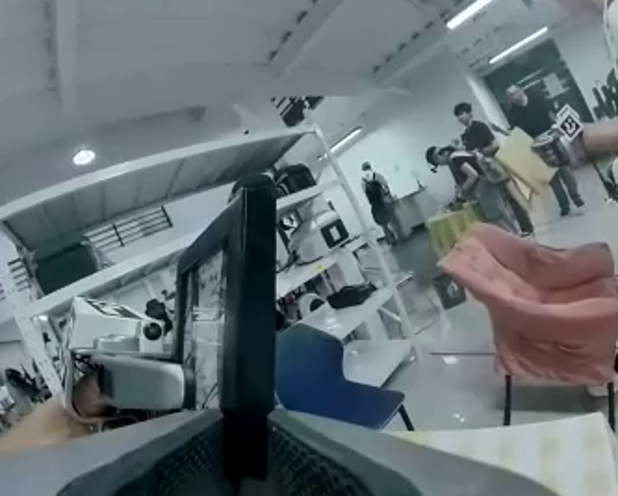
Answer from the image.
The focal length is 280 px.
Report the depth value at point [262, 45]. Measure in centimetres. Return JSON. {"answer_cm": 233}
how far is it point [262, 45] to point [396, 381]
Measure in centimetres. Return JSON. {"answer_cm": 303}
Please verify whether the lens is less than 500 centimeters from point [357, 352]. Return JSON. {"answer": true}
